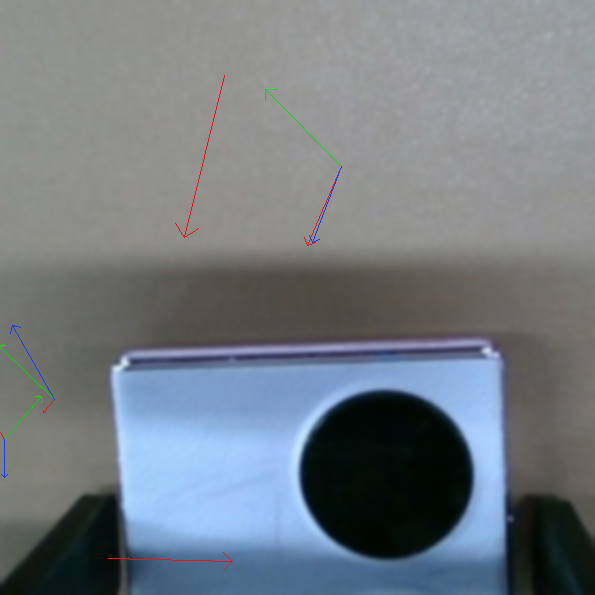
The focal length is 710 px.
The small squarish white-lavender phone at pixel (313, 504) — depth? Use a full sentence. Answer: The small squarish white-lavender phone at pixel (313, 504) has a depth from the camera of 5 in.
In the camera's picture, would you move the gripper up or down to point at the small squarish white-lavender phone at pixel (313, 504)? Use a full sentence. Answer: Aiming the end effector at the small squarish white-lavender phone at pixel (313, 504) requires, in the camera image, a move up.
